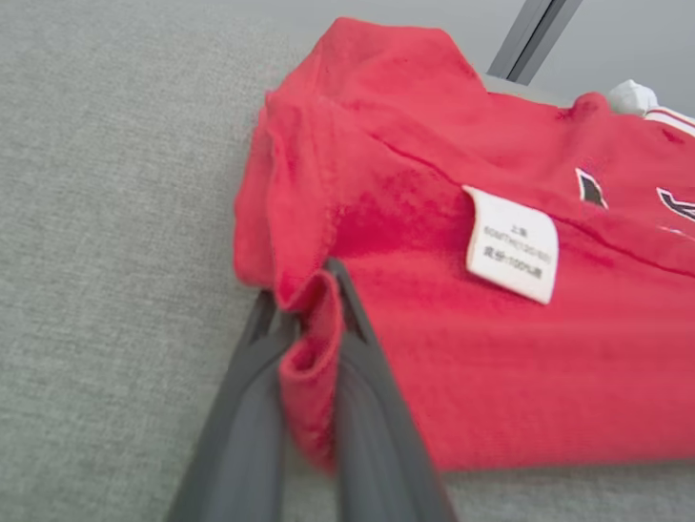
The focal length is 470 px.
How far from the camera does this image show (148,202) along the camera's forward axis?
0.154 metres

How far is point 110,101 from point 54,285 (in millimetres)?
95

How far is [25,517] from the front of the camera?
3.68 inches

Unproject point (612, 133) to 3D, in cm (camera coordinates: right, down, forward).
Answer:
(15.0, -7.2, 26.8)

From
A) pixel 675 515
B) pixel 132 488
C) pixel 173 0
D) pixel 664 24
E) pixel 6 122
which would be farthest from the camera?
pixel 664 24

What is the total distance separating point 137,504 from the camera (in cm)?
10.1

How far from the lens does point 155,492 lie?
0.103 m

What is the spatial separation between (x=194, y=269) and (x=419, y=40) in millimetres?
174

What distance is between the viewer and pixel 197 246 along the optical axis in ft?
0.485

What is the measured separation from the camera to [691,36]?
584 millimetres

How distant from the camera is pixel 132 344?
4.81 inches

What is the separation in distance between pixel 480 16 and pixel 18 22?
0.521 m

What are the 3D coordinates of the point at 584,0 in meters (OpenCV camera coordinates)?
(0.288, -0.316, 0.564)

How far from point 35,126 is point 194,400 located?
12.4 centimetres

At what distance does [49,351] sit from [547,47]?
67.0 centimetres

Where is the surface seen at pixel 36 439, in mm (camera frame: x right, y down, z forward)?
(-71, 41, 102)

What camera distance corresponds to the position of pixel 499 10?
0.567 m

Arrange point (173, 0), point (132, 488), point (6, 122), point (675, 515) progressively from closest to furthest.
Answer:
point (132, 488) → point (675, 515) → point (6, 122) → point (173, 0)

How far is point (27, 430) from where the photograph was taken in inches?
4.04

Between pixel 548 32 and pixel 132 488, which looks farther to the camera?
pixel 548 32

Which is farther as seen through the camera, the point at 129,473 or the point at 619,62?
the point at 619,62

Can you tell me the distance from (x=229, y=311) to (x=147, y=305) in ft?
0.076

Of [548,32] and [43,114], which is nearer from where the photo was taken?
[43,114]
